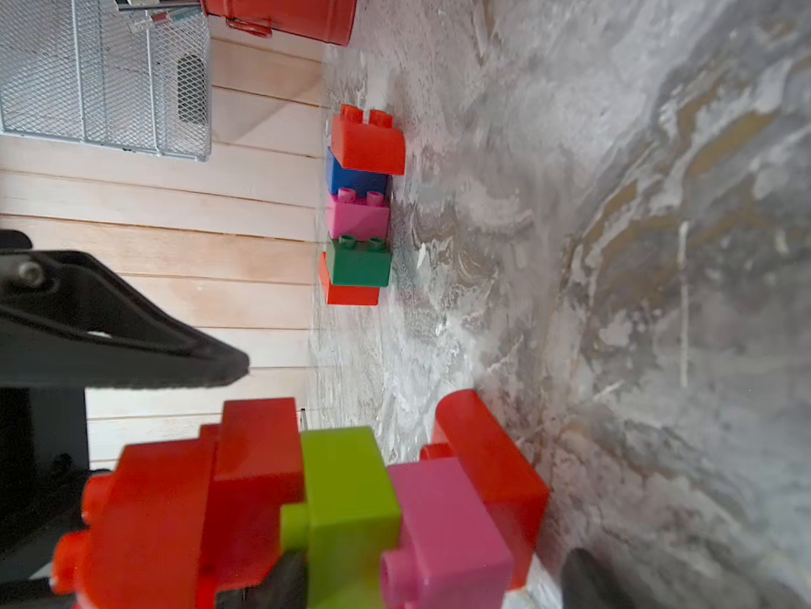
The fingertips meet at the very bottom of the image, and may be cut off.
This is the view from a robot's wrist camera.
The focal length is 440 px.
Input: Based on the wrist camera, what up or down move of the end effector aligns it with the rounded red brick at pixel (138, 551), in mm?
Output: 14 up
Input: the move, not forward, that aims the claw at the pink brick at pixel (446, 564), in mm?
Output: 1 to the right, 10 up
Input: Quick one: gripper-relative move to the lime brick at pixel (351, 517), all three components, in mm?
Output: 19 to the left, 14 up, 3 forward
Input: left or right for the rounded red brick at pixel (138, 551)
Output: left
Input: Estimate depth: the rounded red brick at pixel (138, 551). Report lengths in mm.
Output: 84
